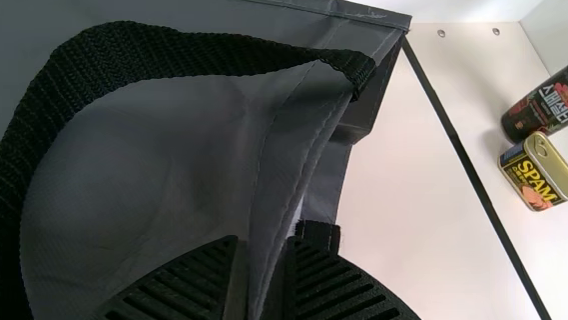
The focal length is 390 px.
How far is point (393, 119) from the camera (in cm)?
48.1
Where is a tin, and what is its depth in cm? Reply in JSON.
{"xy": [534, 168], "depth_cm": 49.7}
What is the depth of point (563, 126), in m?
0.507
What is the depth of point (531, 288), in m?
0.476
